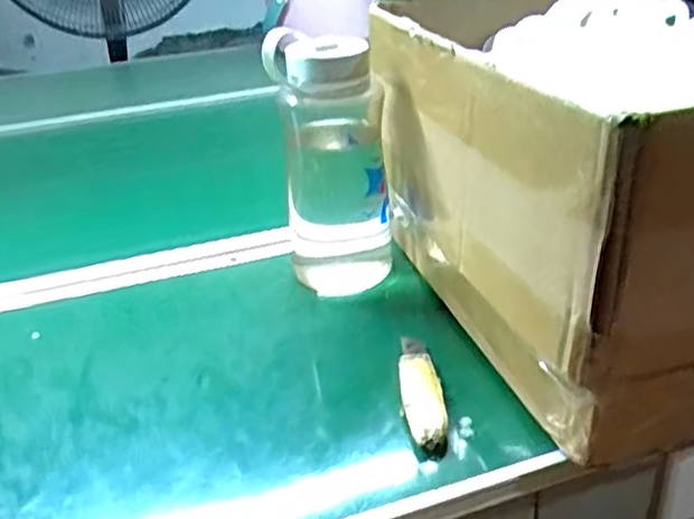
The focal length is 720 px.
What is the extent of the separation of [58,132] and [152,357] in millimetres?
654

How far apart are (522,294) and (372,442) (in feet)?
0.438

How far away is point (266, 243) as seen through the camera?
67.6 centimetres

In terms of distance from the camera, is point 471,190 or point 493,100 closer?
point 493,100

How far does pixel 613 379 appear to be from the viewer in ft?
1.251

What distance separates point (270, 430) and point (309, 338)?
0.101 meters

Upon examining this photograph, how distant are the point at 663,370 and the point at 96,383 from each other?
0.374 meters

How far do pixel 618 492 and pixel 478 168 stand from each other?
25.7cm

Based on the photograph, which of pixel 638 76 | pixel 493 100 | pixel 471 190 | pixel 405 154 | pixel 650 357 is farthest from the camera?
pixel 405 154

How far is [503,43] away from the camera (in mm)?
640

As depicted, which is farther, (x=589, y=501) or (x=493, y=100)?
(x=589, y=501)

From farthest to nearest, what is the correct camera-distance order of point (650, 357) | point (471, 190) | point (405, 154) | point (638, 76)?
point (405, 154), point (638, 76), point (471, 190), point (650, 357)

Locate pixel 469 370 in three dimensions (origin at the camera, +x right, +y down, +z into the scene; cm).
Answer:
(8.8, 8.0, 51.5)

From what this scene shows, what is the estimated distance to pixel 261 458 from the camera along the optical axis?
0.449 meters

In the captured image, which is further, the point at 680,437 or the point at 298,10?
the point at 298,10

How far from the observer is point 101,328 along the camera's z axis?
1.853 ft

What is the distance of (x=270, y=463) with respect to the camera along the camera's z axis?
0.446 metres

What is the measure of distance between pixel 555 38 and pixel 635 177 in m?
0.307

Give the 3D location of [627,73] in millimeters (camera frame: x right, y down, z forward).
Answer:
(210, -140, 536)

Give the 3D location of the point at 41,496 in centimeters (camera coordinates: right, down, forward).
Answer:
(-18.1, 14.1, 42.5)

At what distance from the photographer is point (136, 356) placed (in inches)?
20.93

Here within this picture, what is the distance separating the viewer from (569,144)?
0.360 m

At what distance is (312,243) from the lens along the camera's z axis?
686mm
